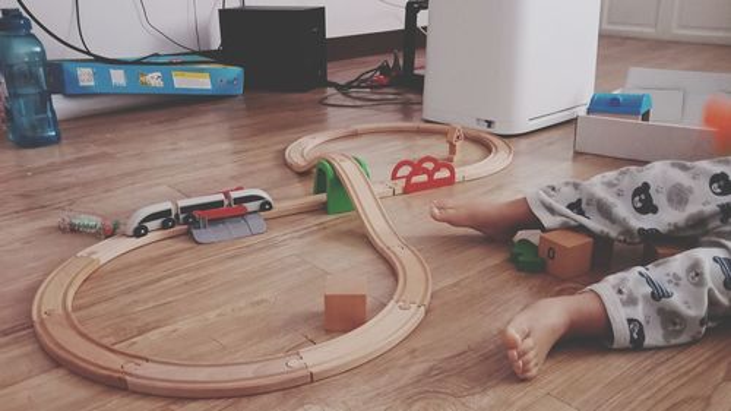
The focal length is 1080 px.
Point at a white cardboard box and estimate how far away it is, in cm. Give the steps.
Pixel: (642, 139)
Edge pixels: (576, 133), (712, 145)
Size in the image = √((712 - 576)² + (145 - 133)²) = 137 px
Physical size ≈ 27.4 cm
Distance from the camera = focal length × physical size / size in the image = 1080 × 27.4 / 137 = 216.0 cm
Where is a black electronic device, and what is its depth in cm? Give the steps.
Pixel: (277, 46)
Edge pixels: (221, 28), (326, 62)
Size in the image = √((326 - 221)² + (62 - 28)²) = 110 px
Physical size ≈ 30.0 cm
Distance from the camera = focal length × physical size / size in the image = 1080 × 30.0 / 110 = 294.5 cm
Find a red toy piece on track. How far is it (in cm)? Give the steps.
Pixel: (424, 174)
Edge pixels: (391, 174), (455, 173)
Size in the image = √((455 - 391)² + (174 - 173)²) = 64 px
Physical size ≈ 12.0 cm
Distance from the camera = focal length × physical size / size in the image = 1080 × 12.0 / 64 = 202.5 cm
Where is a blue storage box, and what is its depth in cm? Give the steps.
Pixel: (146, 76)
Edge pixels: (48, 76), (243, 78)
Size in the image = √((243 - 48)² + (78 - 76)²) = 195 px
Physical size ≈ 47.1 cm
Distance from the camera = focal length × physical size / size in the image = 1080 × 47.1 / 195 = 260.9 cm
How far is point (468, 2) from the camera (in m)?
2.367
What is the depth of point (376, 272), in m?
1.703
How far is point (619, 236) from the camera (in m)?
1.657
